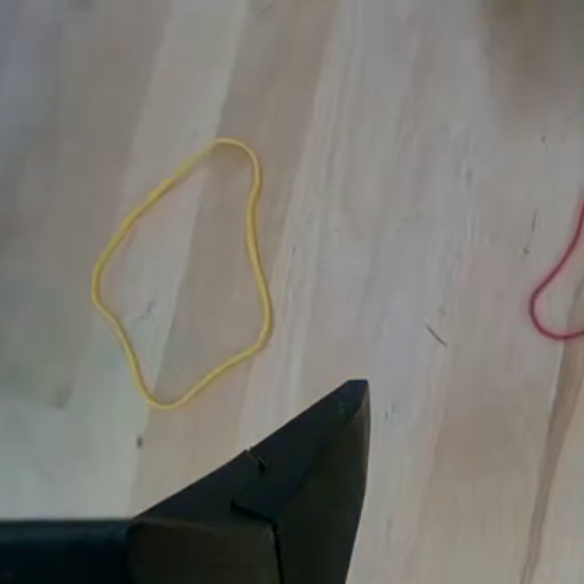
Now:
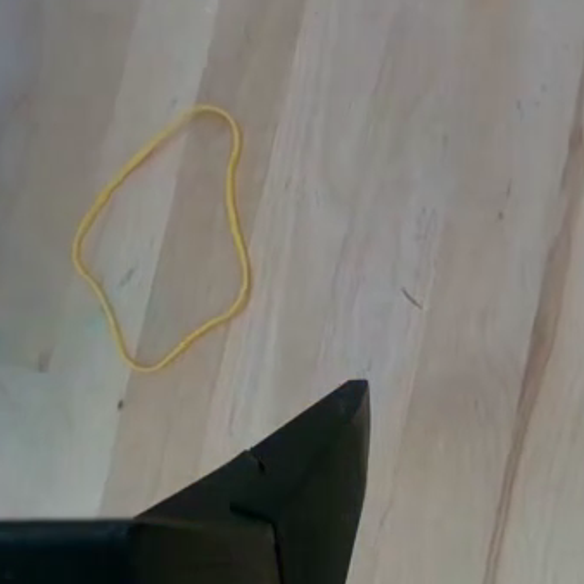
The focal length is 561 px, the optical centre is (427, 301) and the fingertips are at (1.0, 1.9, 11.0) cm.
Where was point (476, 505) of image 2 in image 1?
[505, 545]
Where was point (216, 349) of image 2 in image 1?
[238, 387]
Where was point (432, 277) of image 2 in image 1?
[457, 314]
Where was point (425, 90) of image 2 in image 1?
[449, 126]
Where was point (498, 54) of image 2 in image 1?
[523, 88]
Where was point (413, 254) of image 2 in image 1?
[438, 291]
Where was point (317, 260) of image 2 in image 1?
[340, 296]
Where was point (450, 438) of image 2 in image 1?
[477, 478]
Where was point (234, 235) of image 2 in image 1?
[254, 270]
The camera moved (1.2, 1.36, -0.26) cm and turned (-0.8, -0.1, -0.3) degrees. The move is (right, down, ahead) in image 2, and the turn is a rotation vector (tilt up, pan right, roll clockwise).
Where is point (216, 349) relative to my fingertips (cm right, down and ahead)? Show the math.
Match in image 1: (238, 387)
Lens distortion: small
Without the rotation = (238, 387) rotated by (0.8, 0.1, 0.3) degrees = (239, 378)
Shift in y = 378 - 349 = 29 px
Pixels from centre = 378 - 301 = 77 px
Depth = (focal length * move down - pixels from centre * move ahead) / shift = (561 * 1.36 - 77 * (-0.26)) / 29 = (762.96 - (-20.02)) / 29 = 782.98 / 29 = 27.0 cm
Right of the camera = (x - centre x) * depth / focal length = (216 - 427) * 27.0 / 561 = -10.2 cm
Down from the camera = (y - centre y) * depth / focal length = (349 - 301) * 27.0 / 561 = 2.3 cm
From the fingertips = (right, down, depth) - fingertips = (-10.2, 2.3, 27.0) - (1.0, 1.9, 11.0) = (-11.2, 0.4, 16.0) cm
Between the fingers? no
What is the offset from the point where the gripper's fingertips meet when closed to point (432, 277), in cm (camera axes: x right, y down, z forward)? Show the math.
Match in image 1: (457, 314)
Lens distortion: small
Without the rotation = (457, 314) rotated by (0.8, 0.1, 0.3) degrees = (458, 306)
Shift in y = 306 - 277 = 29 px
Pixels from centre = 306 - 301 = 5 px
Depth = (focal length * move down - pixels from centre * move ahead) / shift = (561 * 1.36 - 5 * (-0.26)) / 29 = (762.96 - (-1.3)) / 29 = 764.26 / 29 = 26.4 cm
Right of the camera = (x - centre x) * depth / focal length = (432 - 427) * 26.4 / 561 = 0.2 cm
Down from the camera = (y - centre y) * depth / focal length = (277 - 301) * 26.4 / 561 = -1.1 cm
From the fingertips = (right, down, depth) - fingertips = (0.2, -1.1, 26.4) - (1.0, 1.9, 11.0) = (-0.8, -3.0, 15.4) cm
Between the fingers? no
